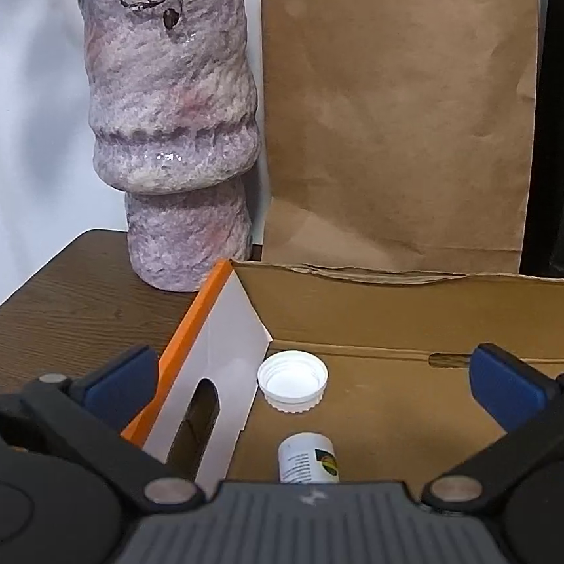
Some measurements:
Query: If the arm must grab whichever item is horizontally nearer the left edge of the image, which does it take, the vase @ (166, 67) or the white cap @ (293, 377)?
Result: the vase
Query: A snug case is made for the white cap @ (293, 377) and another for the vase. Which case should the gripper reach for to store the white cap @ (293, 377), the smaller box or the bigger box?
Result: the smaller box
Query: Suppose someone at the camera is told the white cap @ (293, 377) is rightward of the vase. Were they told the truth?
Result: yes
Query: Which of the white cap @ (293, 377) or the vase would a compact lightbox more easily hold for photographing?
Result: the white cap
